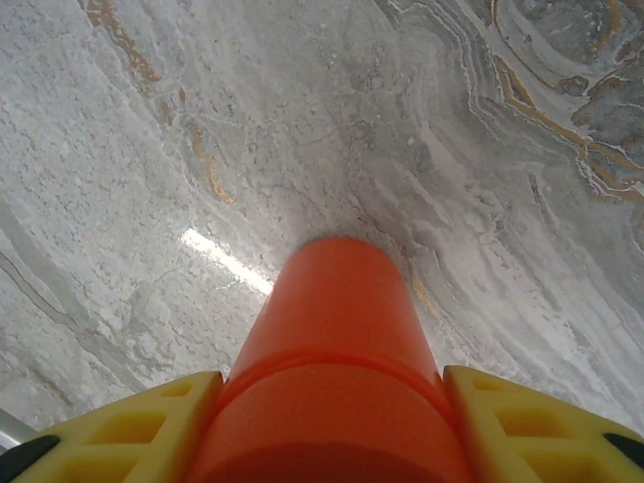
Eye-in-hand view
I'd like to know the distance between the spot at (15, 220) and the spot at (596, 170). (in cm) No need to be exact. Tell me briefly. The 3D distance between the spot at (15, 220) and the spot at (596, 170) comes to 24 centimetres.
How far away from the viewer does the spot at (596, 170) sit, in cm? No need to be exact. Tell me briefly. Measured from the camera, the spot at (596, 170) is 14 centimetres away.
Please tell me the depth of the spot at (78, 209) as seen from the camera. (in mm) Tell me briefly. The depth of the spot at (78, 209) is 168 millimetres.
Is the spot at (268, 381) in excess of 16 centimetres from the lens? No
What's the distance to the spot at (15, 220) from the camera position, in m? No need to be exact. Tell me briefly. In camera coordinates, the spot at (15, 220) has a depth of 0.17 metres.
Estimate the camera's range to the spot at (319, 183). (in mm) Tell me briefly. The camera sees the spot at (319, 183) at a depth of 153 millimetres.
